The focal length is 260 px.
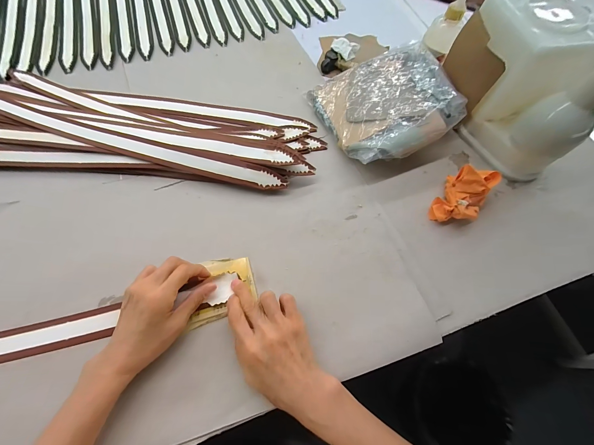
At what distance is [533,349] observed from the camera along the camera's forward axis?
987mm

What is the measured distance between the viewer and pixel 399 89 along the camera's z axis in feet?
1.472

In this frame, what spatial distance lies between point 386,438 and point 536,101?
50.2cm

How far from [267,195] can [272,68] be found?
1.031 feet

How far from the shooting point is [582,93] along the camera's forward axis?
35.9 cm

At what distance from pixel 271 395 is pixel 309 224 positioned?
22.0 cm

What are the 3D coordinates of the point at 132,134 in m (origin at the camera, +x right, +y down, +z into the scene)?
(-0.273, -0.146, 0.431)

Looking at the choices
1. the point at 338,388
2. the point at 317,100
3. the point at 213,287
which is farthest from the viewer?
the point at 317,100

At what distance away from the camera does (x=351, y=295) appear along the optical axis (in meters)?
0.344

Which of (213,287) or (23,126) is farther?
(23,126)

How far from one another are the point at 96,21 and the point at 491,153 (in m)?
0.876

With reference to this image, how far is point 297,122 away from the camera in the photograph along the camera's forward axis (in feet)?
1.565

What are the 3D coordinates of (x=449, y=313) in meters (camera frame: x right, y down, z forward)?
(0.198, 0.119, 0.338)

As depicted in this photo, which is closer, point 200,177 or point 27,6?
point 200,177

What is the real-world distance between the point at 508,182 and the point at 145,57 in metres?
0.741

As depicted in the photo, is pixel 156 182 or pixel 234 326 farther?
pixel 156 182

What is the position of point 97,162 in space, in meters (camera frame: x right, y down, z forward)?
(-0.319, -0.097, 0.417)

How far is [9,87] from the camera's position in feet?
1.599

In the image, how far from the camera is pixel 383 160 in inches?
17.68

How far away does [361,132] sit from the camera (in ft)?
1.397

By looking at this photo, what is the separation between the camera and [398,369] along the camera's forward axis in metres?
0.793

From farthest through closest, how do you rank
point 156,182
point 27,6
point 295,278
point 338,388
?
point 27,6, point 156,182, point 295,278, point 338,388

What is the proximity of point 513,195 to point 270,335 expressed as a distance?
44.7 cm
